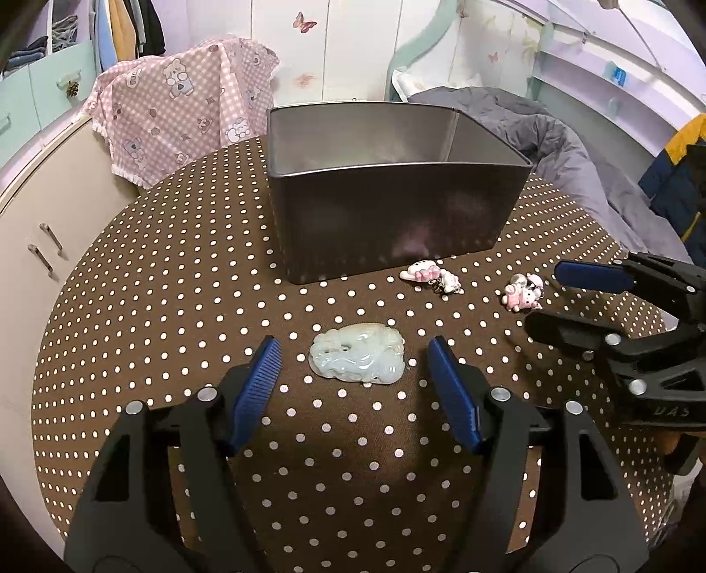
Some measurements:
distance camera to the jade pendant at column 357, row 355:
11.7 centimetres
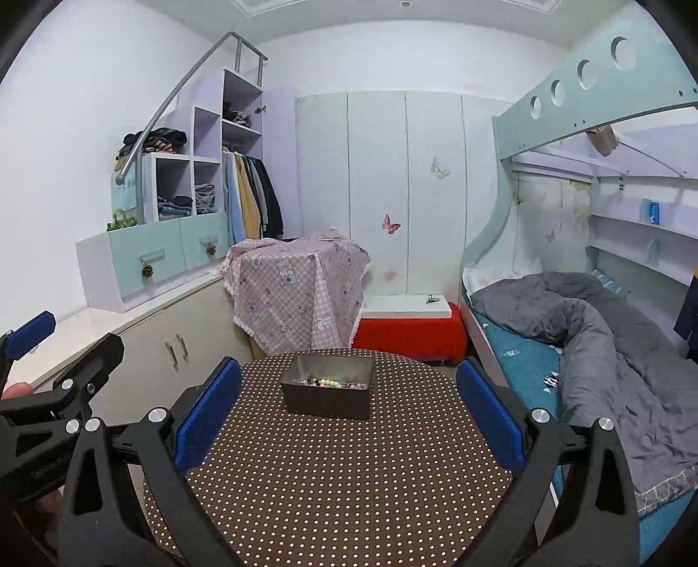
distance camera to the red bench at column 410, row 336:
158.5 centimetres
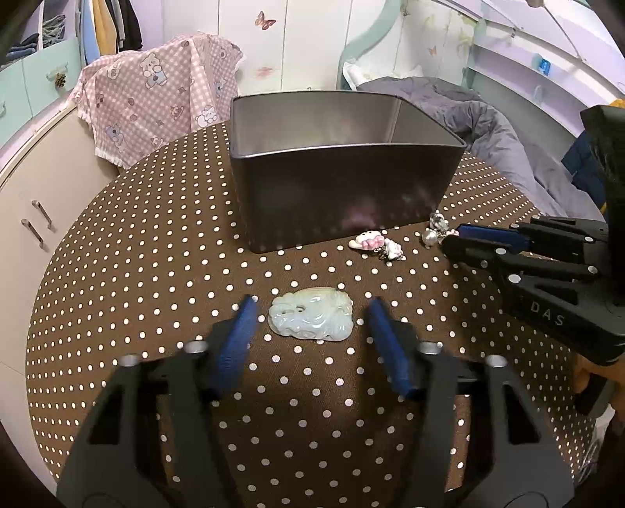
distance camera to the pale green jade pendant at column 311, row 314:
11.7 centimetres
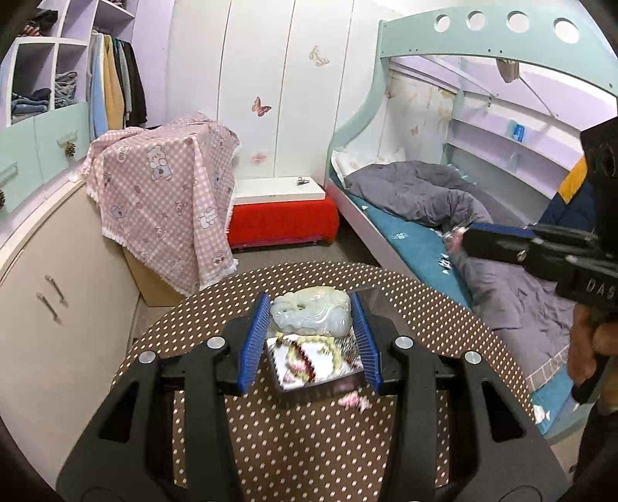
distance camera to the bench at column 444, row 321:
31.5 centimetres
